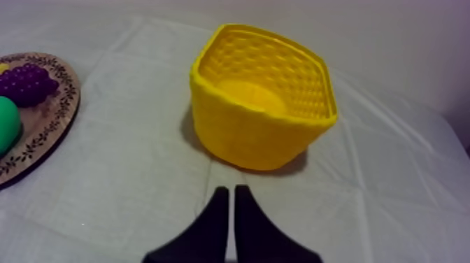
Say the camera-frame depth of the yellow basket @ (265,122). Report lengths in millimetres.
275 mm
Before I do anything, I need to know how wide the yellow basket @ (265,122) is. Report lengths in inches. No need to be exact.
6 in
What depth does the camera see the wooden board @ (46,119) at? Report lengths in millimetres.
296 mm
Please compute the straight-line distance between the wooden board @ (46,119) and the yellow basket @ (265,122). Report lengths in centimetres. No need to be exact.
29 cm
